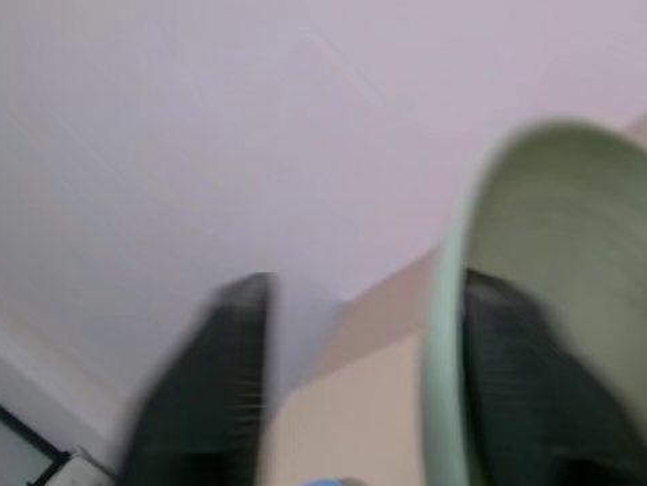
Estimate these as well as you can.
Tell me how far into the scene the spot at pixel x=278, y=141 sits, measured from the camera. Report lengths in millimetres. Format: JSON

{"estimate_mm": 800}

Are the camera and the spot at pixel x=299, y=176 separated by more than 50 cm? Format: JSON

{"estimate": true}

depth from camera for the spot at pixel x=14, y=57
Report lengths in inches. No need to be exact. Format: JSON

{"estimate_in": 34}

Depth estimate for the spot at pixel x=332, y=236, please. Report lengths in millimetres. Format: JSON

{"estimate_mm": 861}

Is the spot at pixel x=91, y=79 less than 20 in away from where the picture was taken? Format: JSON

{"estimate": false}

